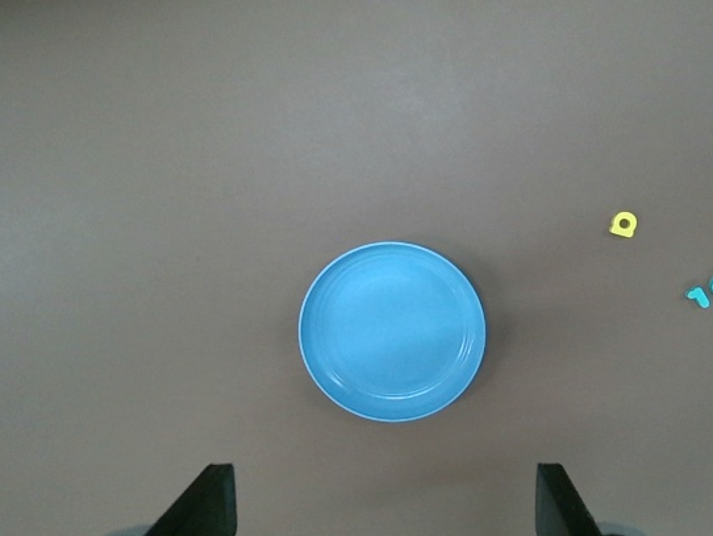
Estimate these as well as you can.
> Give the distance from the end effector fingertips to the blue plate at [391, 320]. (in inches)
Close to 15.5 inches.
